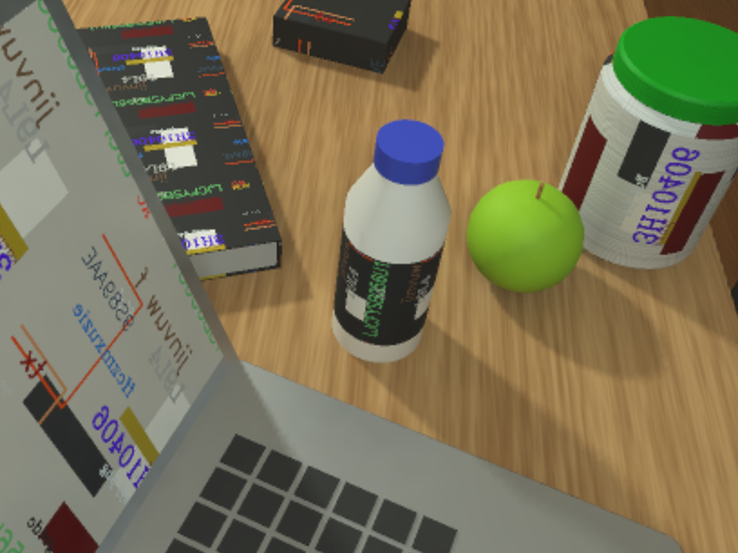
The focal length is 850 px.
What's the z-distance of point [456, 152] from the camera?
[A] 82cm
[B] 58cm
[B]
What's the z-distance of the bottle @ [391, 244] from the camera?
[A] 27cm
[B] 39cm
[B]
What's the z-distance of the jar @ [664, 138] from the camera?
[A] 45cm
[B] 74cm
[A]
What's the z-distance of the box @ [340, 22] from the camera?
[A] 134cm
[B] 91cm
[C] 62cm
[C]
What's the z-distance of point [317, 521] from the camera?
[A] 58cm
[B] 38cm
[B]
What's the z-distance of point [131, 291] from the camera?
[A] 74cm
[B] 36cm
[B]
